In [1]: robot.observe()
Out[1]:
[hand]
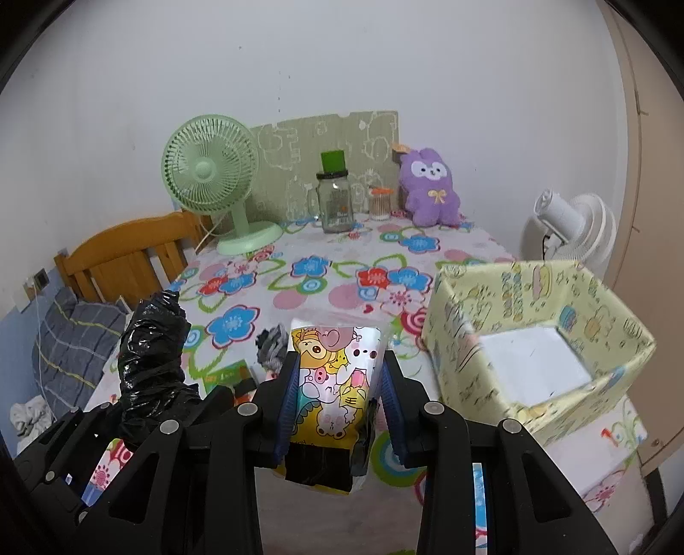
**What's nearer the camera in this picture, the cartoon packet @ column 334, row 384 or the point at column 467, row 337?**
The cartoon packet @ column 334, row 384

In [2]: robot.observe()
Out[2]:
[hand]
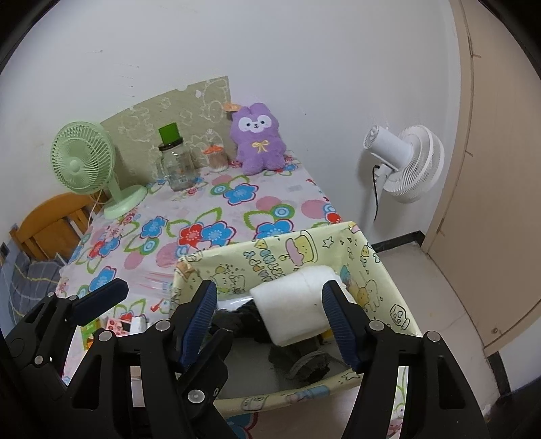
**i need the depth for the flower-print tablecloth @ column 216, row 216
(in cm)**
42.4 centimetres

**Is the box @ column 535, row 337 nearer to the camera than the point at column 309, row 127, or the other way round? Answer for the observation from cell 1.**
The box @ column 535, row 337

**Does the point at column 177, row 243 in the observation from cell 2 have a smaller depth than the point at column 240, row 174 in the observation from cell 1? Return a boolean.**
True

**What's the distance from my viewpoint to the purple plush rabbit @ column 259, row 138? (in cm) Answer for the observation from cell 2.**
51.1 centimetres

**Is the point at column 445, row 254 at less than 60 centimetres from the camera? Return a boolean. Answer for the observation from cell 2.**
False

